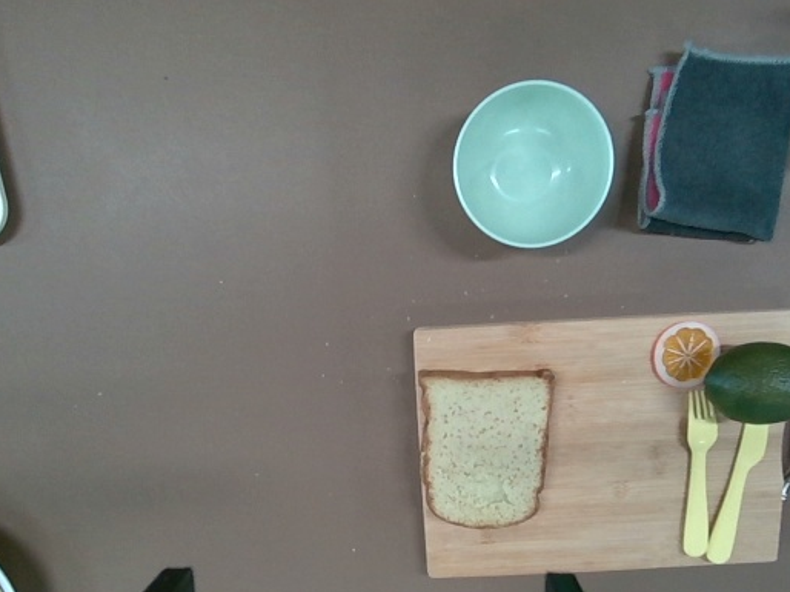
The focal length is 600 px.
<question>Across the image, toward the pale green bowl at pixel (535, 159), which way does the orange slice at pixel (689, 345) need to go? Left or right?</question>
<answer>Left.</answer>
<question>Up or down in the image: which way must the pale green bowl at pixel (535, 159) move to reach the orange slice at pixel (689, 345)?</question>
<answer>Down.</answer>
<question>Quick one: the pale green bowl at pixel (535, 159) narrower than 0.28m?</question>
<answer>Yes.</answer>
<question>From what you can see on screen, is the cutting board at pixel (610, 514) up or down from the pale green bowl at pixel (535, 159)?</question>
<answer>Down.</answer>
